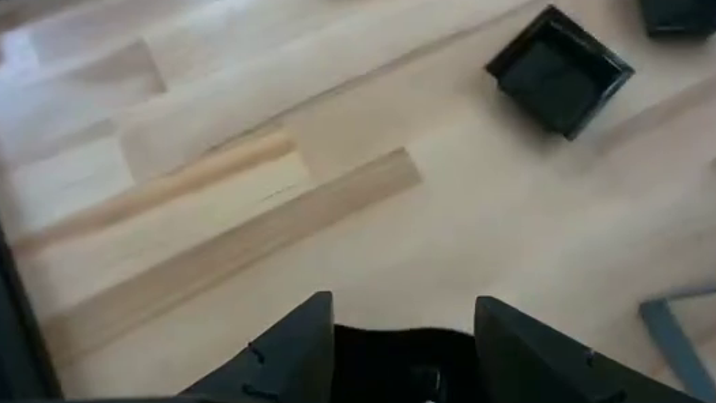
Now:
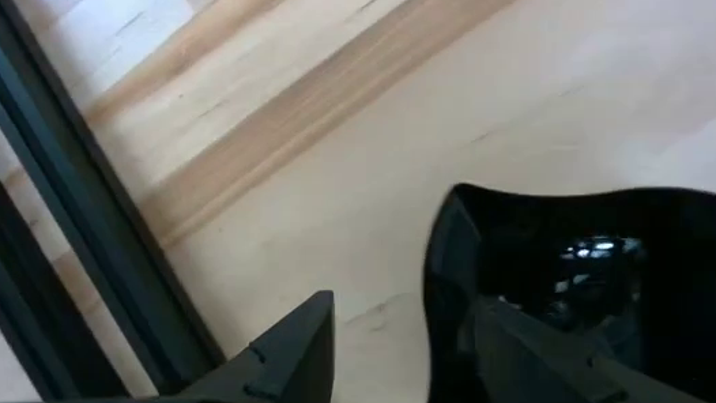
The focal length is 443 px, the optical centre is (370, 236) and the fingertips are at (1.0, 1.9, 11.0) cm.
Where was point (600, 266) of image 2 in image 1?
[418, 387]
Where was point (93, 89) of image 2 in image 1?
[27, 226]
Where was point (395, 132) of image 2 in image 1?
[274, 285]
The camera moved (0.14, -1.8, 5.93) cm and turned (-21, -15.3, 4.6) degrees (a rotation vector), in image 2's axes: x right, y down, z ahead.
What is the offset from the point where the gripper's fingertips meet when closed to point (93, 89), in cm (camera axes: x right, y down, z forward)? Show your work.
In image 1: (27, 226)
Lens distortion: small
With the camera's turn undone = (27, 226) rotated by (21, 15.3, -4.6) degrees = (167, 90)
Shift in x = 167 - 93 = 74 px
Pixels from centre = 167 - 370 = -203 px
Depth = (focal length × move right - pixels from centre × move ahead) / shift = (443 × 0.14 - (-203) × 5.93) / 74 = (62.02 - (-1203.79)) / 74 = 1265.81 / 74 = 17.1 cm
Right of the camera ≈ -10.9 cm
Down from the camera ≈ -5.8 cm
From the fingertips = (right, down, depth) - fingertips = (-10.9, -5.8, 17.1) - (1.0, 1.9, 11.0) = (-11.9, -7.7, 6.1) cm
Between the fingers? no
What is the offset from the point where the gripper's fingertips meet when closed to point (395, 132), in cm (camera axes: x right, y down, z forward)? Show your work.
In image 1: (274, 285)
Lens distortion: small
With the camera's turn undone = (274, 285) rotated by (21, 15.3, -4.6) degrees = (392, 123)
Shift in y = 123 - 132 = -9 px, too small to triangulate
Depth by eye ≈ 15.4 cm
Right of the camera = (x - centre x) × depth / focal length = (395 - 370) × 15.4 / 443 = 0.9 cm
Down from the camera = (y - centre y) × depth / focal length = (132 - 236) × 15.4 / 443 = -3.6 cm
From the fingertips = (right, down, depth) - fingertips = (0.9, -3.6, 15.4) - (1.0, 1.9, 11.0) = (-0.1, -5.5, 4.4) cm
Between the fingers? no
